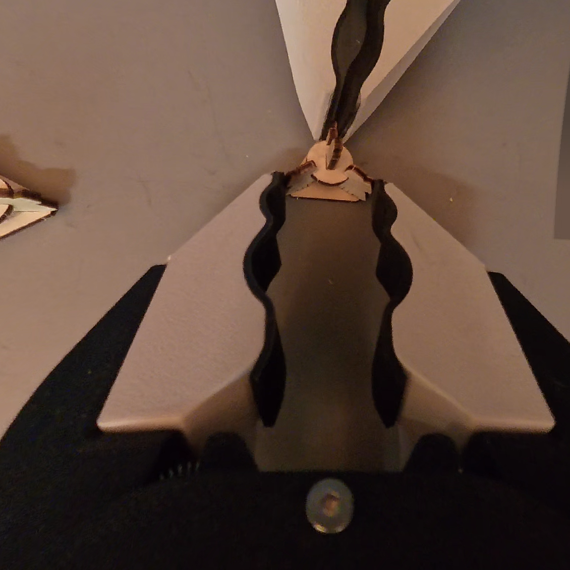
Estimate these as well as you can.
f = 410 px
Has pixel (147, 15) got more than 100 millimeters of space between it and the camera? yes
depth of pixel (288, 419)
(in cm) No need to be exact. 14 centimeters
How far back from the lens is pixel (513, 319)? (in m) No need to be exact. 0.08 meters
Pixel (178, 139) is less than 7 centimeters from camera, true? no
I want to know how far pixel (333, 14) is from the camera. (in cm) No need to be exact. 11 centimeters
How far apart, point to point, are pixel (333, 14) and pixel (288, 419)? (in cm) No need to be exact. 13 centimeters
